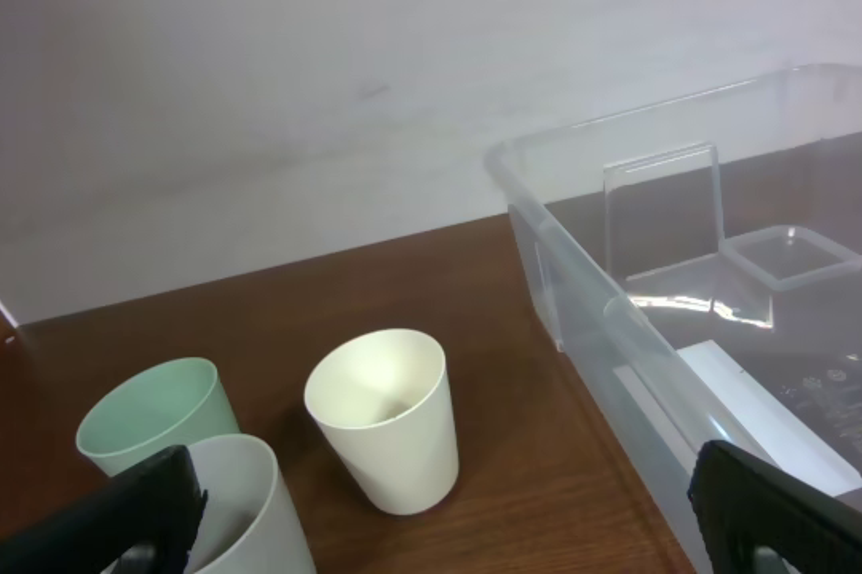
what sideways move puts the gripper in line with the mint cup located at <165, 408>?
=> left by 18.2 cm
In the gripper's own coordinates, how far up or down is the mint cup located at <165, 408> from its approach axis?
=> down by 14.1 cm
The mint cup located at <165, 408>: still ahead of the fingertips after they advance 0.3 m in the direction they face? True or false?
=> false
